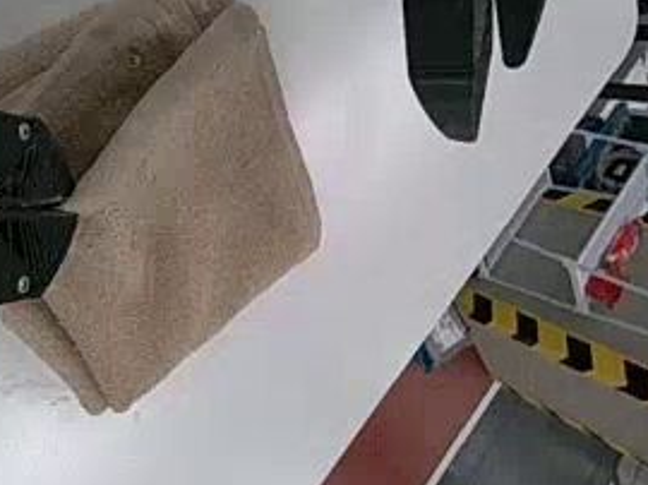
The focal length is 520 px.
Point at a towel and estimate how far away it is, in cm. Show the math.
Position in the image: (147, 82)
Endpoints: (57, 24), (212, 334)
Size in pixels = √((212 − 57)² + (334 − 24)²) = 347 px
Physical size ≈ 20.2 cm
Distance from the camera = focal length × physical size / size in pixels = 520 × 20.2 / 347 = 30.3 cm
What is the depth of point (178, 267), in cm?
30.7
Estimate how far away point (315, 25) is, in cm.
36.6
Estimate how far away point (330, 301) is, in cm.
45.2
